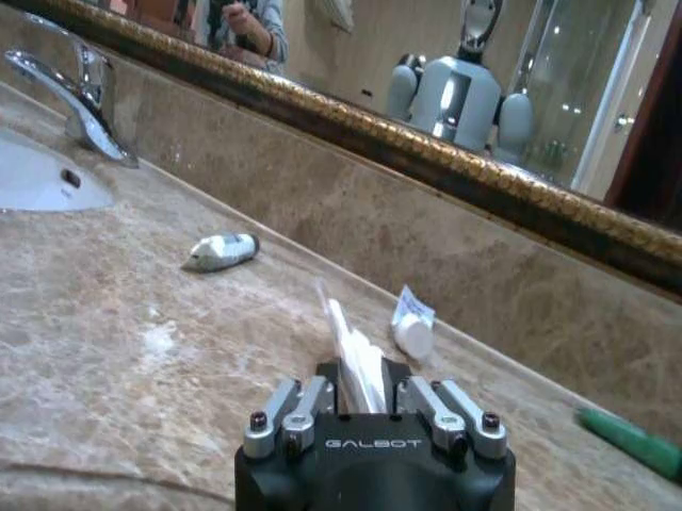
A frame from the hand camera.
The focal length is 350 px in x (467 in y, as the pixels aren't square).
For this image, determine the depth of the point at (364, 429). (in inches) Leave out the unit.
5.2
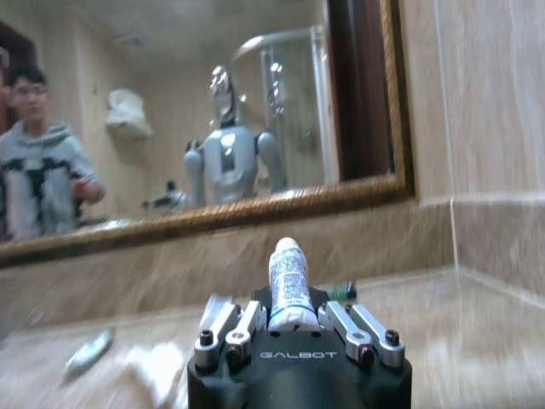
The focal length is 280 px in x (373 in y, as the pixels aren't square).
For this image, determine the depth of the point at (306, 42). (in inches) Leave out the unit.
97.5
